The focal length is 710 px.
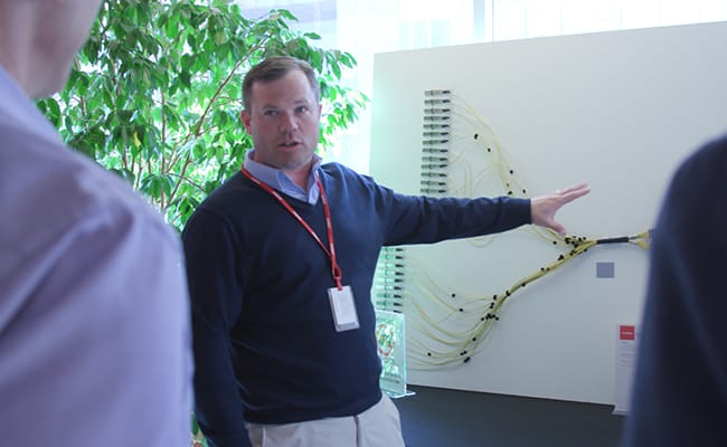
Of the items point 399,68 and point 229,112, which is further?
point 399,68

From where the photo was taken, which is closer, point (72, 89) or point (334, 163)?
point (334, 163)

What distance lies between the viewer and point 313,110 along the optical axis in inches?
82.8

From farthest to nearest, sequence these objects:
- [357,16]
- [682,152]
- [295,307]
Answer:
[357,16], [682,152], [295,307]

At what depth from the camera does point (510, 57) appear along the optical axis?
12.1ft

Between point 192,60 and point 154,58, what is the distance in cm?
27

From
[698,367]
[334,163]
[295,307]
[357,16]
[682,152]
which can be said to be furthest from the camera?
[357,16]

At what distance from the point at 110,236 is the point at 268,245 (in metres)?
1.45

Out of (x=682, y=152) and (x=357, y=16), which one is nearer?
(x=682, y=152)

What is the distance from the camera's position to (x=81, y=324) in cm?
37

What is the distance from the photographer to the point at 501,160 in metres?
3.68

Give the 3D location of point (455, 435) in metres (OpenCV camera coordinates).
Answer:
(0.39, 0.89, 2.97)

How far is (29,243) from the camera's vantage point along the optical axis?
37 cm

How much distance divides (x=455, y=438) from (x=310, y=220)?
4.74 feet

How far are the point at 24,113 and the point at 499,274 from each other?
11.1 ft

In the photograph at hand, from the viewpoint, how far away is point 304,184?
2.02m

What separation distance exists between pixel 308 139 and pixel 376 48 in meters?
2.40

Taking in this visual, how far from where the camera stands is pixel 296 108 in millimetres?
2055

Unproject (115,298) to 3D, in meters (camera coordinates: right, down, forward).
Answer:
(-0.13, 0.04, 0.39)

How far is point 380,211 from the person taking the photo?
215 cm

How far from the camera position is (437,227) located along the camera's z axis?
2.27 metres

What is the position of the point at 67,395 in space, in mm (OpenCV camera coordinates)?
(-156, 90, 373)

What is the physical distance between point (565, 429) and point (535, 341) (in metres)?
0.61
